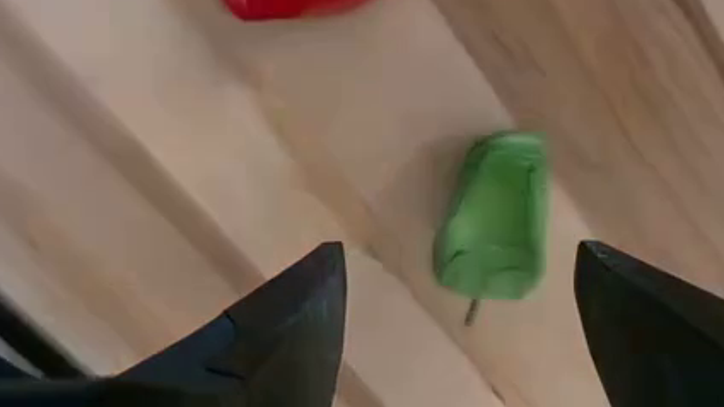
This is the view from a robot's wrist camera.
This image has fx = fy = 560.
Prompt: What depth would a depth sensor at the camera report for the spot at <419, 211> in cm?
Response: 14.3 cm

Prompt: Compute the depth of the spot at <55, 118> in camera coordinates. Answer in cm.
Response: 16.1 cm

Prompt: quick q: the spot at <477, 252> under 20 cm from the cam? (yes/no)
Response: yes

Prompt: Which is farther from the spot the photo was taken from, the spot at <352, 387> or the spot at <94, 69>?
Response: the spot at <352, 387>

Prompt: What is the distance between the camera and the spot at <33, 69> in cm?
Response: 15.4 cm

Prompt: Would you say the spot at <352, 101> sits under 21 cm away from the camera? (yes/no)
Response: yes

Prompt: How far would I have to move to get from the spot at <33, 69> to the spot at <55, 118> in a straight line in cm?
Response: 1.4 cm

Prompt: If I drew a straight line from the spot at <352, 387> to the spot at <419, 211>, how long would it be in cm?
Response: 7.4 cm

